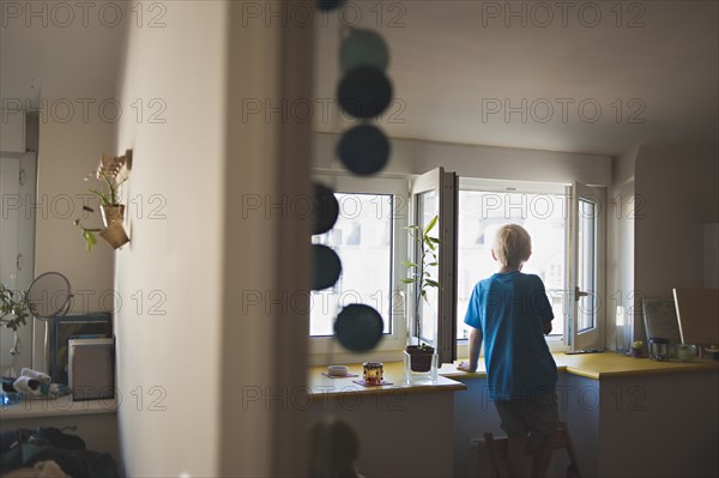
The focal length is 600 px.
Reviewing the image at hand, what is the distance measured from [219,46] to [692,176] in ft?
3.01

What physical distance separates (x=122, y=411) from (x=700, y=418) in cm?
161

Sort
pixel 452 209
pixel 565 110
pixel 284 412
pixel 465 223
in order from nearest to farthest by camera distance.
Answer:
pixel 284 412, pixel 565 110, pixel 452 209, pixel 465 223

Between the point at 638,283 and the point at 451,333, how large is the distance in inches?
19.0

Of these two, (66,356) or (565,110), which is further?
(66,356)

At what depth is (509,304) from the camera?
1.58 meters

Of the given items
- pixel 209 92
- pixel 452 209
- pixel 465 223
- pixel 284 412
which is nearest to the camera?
pixel 284 412

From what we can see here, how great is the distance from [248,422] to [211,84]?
33cm

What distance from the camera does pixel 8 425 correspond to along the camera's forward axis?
1766 mm

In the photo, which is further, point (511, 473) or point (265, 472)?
point (511, 473)

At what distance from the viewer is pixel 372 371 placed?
1.47m

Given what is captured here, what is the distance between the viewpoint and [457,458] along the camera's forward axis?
5.93 feet

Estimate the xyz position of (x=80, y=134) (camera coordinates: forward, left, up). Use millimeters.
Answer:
(2338, 1083, 405)

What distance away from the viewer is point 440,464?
155cm

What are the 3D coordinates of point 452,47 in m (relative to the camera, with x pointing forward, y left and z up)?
(1.10, -0.17, 0.35)

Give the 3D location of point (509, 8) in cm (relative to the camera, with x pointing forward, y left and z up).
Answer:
(103, -26, 39)

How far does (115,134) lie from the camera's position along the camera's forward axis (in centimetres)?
229

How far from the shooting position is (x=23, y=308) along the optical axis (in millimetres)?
2203

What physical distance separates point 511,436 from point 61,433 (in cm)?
127

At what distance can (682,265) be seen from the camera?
47.6 inches

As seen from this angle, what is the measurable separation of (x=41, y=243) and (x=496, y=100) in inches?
73.3

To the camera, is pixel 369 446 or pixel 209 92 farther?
pixel 369 446

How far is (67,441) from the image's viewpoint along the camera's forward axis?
5.65ft
